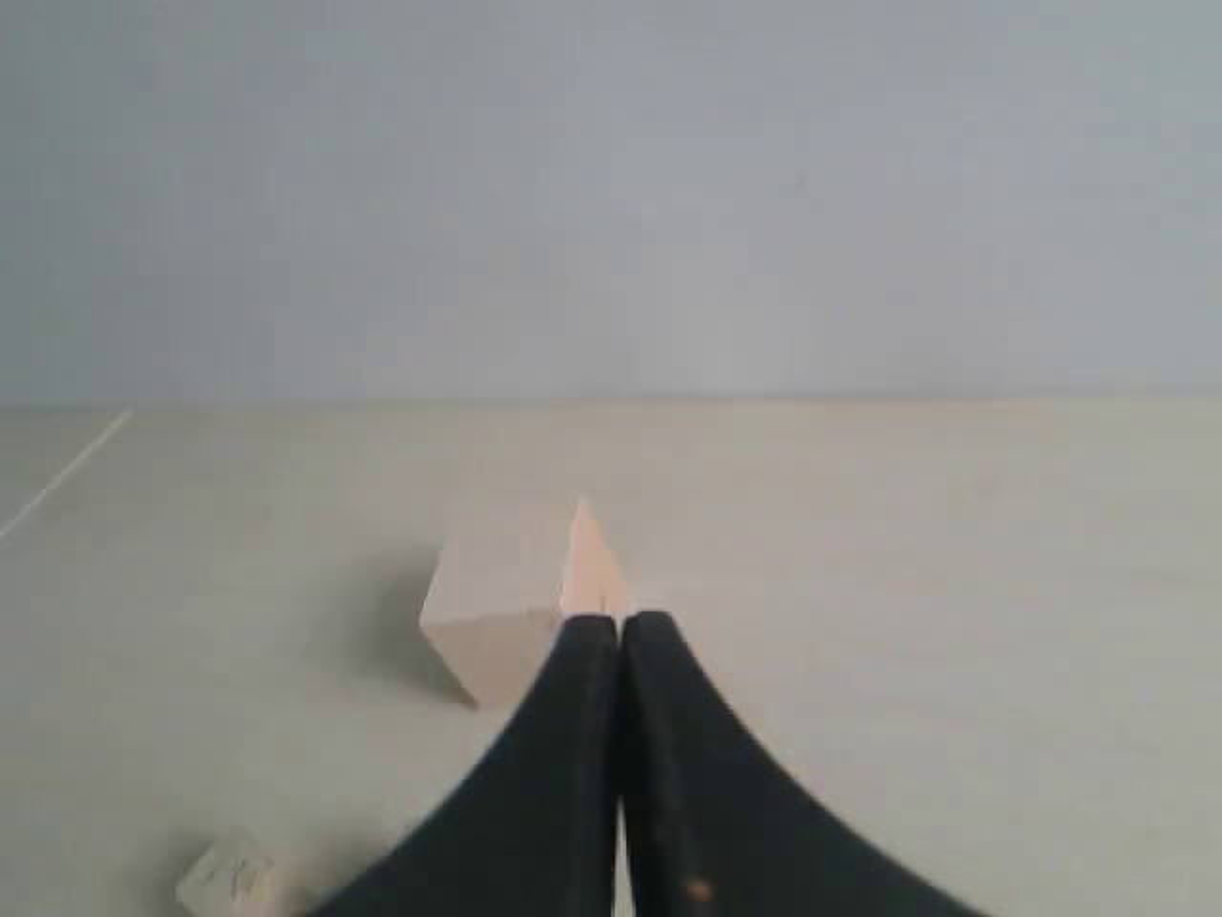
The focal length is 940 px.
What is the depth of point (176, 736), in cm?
61.6
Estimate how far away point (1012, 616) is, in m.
0.489
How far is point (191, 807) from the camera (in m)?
0.565
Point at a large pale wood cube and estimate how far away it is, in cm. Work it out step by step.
Pixel: (520, 568)
Edges: (436, 646), (598, 528)
Apparent size = √((598 − 436)² + (646 − 528)²) = 200 px
Real size ≈ 11.6 cm
Depth = focal length × real size / apparent size = 940 × 11.6 / 200 = 54.5 cm
